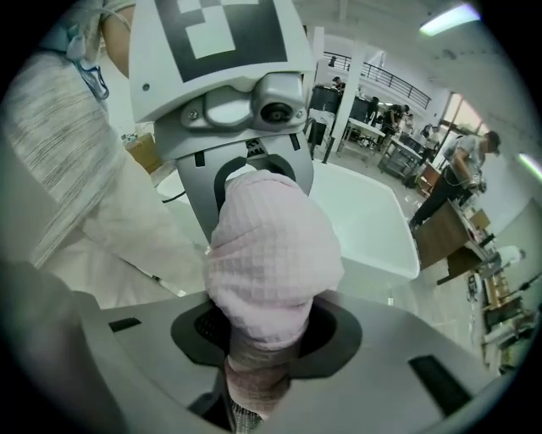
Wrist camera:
### How far is the point at [343, 231] from me, looking through this camera?
~101.6 centimetres

